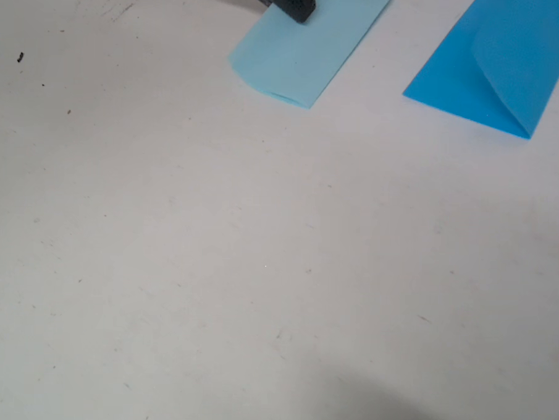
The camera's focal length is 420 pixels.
the point at [396, 348] depth estimate: 16.1cm
camera depth of the pale folded paper at [313, 42]: 27.7cm
depth of the point at [483, 404]: 14.7cm
the point at [346, 35] camera depth: 27.9cm
the point at [501, 395] distance from viewpoint: 14.8cm
proximity winner the point at [12, 87] vs the point at [121, 169]: the point at [121, 169]
range the pale folded paper at [313, 42] to the point at [168, 25]: 11.9cm
est. distance the point at [12, 87] to the point at [346, 35]: 24.4cm
